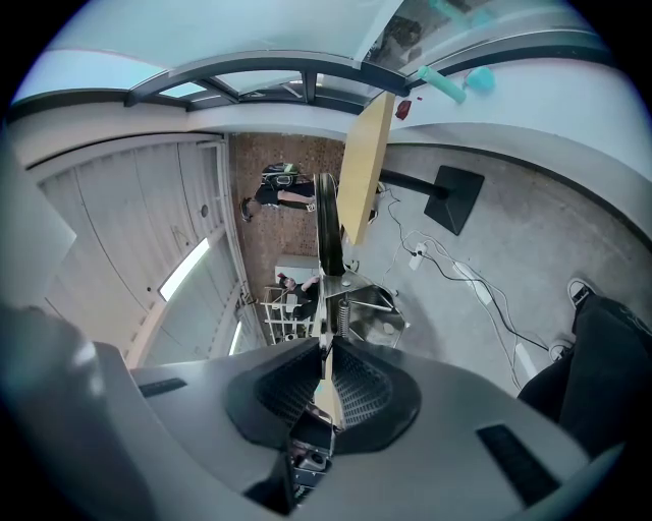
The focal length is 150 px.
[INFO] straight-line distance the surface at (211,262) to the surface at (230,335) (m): 2.3
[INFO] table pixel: (363,173)
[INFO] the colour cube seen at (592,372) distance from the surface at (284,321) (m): not in the image
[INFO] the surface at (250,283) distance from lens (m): 4.4
